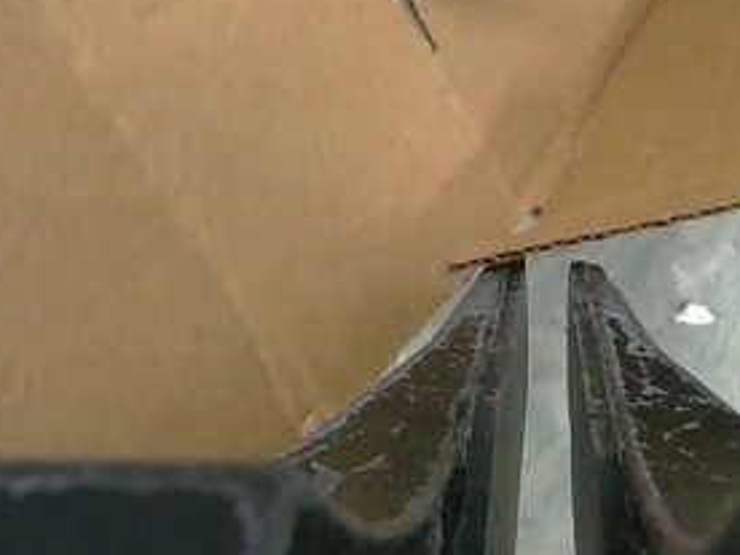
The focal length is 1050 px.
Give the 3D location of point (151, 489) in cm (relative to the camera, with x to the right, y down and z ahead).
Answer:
(-0.8, 0.7, 4.1)

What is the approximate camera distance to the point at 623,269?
13.47 inches

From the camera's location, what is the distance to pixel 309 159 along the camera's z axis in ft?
0.453

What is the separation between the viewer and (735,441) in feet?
0.279

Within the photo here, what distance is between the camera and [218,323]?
4.90 inches

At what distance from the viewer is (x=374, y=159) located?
0.146 m

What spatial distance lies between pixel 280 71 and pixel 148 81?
0.020 metres

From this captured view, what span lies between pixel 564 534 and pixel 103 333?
23.0 centimetres

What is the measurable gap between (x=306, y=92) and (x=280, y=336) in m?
0.033

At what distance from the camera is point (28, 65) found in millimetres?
112

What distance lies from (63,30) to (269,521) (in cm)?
8.8

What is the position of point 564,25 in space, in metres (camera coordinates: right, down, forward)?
(0.045, -0.059, 0.238)

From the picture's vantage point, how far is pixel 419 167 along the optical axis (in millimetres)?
152

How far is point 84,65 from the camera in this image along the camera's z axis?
0.117 meters

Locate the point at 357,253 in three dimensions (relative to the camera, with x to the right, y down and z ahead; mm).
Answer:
(-1, -3, 140)

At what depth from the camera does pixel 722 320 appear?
35.7 cm
